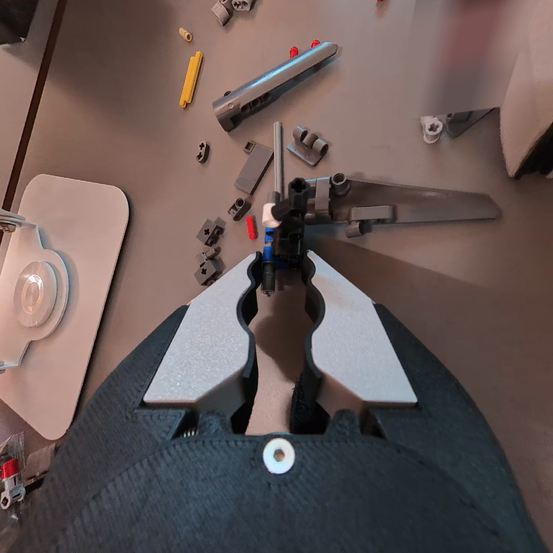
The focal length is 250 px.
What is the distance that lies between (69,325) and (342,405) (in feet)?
0.847

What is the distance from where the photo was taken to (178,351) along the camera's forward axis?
0.076 m

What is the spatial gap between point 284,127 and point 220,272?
10.6cm

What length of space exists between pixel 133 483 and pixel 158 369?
0.028 metres

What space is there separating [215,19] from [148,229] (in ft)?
0.575

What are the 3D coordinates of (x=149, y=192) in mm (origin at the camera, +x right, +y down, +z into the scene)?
(-104, -69, 213)

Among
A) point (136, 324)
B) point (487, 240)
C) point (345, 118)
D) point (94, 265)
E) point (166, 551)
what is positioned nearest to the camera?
point (166, 551)

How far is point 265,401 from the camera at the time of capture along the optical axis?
6.06 inches

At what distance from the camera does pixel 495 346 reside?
114 mm

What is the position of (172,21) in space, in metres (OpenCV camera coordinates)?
(-0.090, -0.220, 0.225)

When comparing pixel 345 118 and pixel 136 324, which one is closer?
pixel 345 118

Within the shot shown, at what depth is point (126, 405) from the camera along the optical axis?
0.203 feet

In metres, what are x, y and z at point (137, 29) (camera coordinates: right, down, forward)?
(-0.129, -0.229, 0.242)

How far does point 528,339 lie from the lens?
0.361 ft

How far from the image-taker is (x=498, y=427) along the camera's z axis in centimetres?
11.1

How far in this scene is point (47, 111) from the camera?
287mm

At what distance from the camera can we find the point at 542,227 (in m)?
0.113

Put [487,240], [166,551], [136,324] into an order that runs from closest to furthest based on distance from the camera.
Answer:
[166,551] → [487,240] → [136,324]

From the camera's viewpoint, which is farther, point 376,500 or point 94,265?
point 94,265

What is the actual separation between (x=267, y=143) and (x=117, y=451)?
178 mm

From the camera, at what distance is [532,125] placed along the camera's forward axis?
0.318ft

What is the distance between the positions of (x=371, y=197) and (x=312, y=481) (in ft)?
0.423

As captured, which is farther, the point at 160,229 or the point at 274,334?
the point at 160,229
